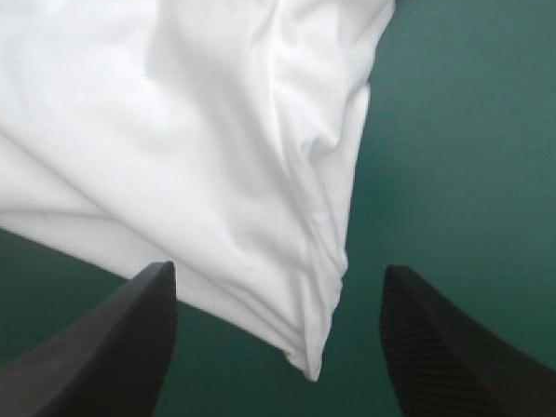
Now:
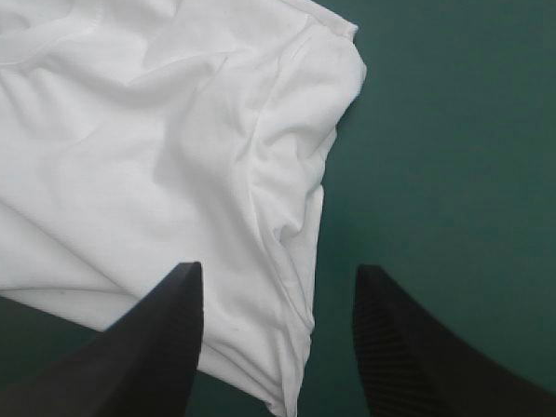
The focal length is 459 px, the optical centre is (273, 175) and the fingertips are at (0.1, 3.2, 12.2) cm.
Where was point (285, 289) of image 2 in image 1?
[313, 223]
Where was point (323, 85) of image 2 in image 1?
out of view
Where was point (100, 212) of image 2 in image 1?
[80, 120]
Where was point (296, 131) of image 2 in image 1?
out of view
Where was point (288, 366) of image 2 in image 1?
[312, 314]
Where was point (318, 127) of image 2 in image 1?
out of view
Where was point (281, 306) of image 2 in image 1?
[307, 244]
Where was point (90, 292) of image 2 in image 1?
[77, 217]
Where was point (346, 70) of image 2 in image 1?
out of view
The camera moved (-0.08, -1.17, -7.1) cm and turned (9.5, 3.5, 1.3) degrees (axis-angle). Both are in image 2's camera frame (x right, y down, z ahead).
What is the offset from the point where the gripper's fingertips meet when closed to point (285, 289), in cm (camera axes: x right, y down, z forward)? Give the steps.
Same point in image 1: (313, 223)
Lens distortion: small
With the camera's turn undone = (313, 223) rotated by (-9.5, -3.5, -1.3) degrees = (288, 301)
Parallax in y = 301 − 289 = 12 px
Pixels from centre = 301 − 175 = 126 px
Depth = (focal length × move down − pixels from centre × move ahead) ÷ parallax = (459 × (-1.17) − 126 × (-7.1)) ÷ 12 = (-537.03 − (-894.6)) ÷ 12 = 357.57 ÷ 12 = 29.8 cm
Right of the camera = (x − centre x) × depth ÷ focal length = (285 − 273) × 29.8 ÷ 459 = 0.8 cm
Down from the camera = (y − centre y) × depth ÷ focal length = (289 − 175) × 29.8 ÷ 459 = 7.4 cm
From the fingertips = (right, down, depth) − fingertips = (0.8, 7.4, 29.8) − (0.1, 3.2, 12.2) = (0.7, 4.2, 17.6) cm
Between the fingers? no
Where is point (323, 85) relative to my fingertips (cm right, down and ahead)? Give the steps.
Same point in image 1: out of view, so can't triangulate
Depth ≈ 30.9 cm
Right of the camera = (x − centre x) × depth ÷ focal length = (323 − 273) × 30.9 ÷ 459 = 3.4 cm
Down from the camera = (y − centre y) × depth ÷ focal length = (85 − 175) × 30.9 ÷ 459 = -6.1 cm
From the fingertips = (right, down, depth) − fingertips = (3.4, -6.1, 30.9) − (0.1, 3.2, 12.2) = (3.3, -9.3, 18.7) cm
Between the fingers? no
